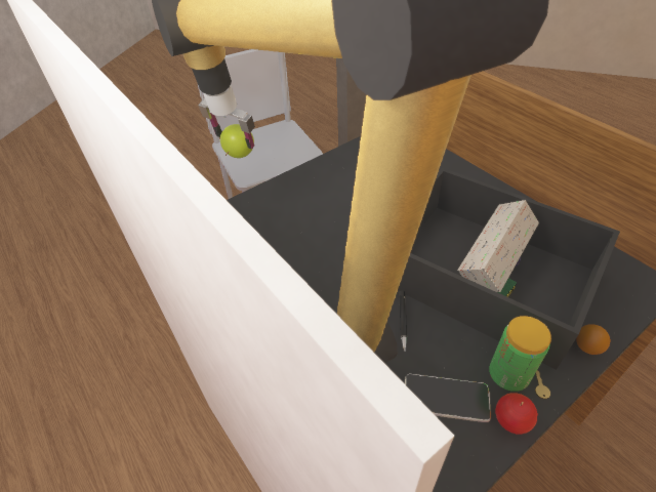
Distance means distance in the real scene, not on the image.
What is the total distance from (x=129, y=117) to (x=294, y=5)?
0.181m

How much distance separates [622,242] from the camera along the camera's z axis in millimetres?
1229

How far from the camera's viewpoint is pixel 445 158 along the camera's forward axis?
1350 mm

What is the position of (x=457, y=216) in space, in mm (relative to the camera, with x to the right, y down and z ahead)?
(327, -74, 1173)

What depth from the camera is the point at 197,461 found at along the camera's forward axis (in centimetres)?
167.4

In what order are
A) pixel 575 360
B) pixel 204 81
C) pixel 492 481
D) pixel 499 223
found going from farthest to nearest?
pixel 499 223, pixel 575 360, pixel 204 81, pixel 492 481

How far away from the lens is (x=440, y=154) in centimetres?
37.2

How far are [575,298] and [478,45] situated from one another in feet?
2.826

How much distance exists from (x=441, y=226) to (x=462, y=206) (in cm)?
7.1

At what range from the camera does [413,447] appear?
0.215 m

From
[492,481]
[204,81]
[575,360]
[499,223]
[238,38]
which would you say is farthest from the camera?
[499,223]

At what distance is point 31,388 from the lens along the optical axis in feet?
6.226

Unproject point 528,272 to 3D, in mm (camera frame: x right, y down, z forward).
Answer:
(448, 58, 1040)

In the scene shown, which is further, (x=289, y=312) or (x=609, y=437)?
(x=609, y=437)

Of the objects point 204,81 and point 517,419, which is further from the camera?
point 204,81

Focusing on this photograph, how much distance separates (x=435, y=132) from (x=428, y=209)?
0.819 metres

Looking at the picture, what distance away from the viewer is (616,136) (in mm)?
1113

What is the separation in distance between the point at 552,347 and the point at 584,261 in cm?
29.3

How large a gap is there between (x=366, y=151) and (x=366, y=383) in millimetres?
208

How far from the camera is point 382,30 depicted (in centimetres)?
27.3

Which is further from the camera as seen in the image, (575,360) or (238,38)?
(575,360)

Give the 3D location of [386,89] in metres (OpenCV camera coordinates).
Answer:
(0.037, -0.098, 0.292)

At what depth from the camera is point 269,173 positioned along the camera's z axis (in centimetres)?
208.1
